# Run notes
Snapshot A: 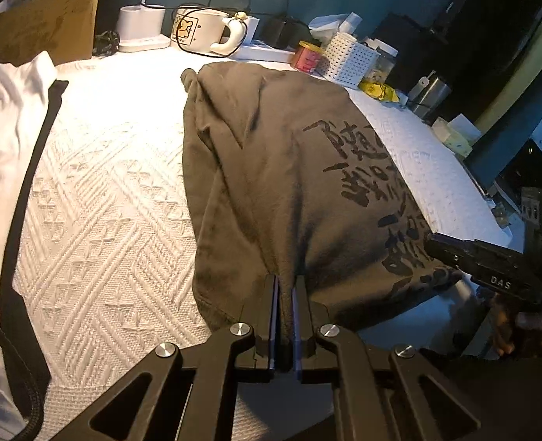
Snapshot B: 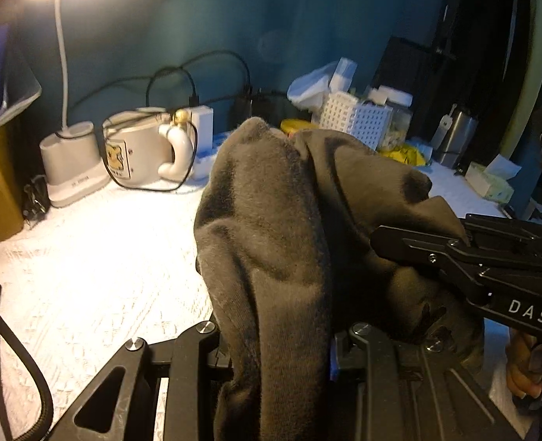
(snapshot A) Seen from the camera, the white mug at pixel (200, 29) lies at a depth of 29 centimetres.
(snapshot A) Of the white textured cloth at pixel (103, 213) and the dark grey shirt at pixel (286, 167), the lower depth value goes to the white textured cloth.
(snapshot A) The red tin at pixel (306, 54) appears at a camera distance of 40 centimetres.
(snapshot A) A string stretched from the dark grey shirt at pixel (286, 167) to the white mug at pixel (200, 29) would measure 33 centimetres.
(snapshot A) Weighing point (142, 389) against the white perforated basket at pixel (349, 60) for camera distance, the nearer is point (142, 389).
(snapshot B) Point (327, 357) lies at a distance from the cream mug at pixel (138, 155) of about 28 centimetres.
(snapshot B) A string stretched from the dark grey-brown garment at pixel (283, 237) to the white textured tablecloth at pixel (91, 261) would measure 20 centimetres.
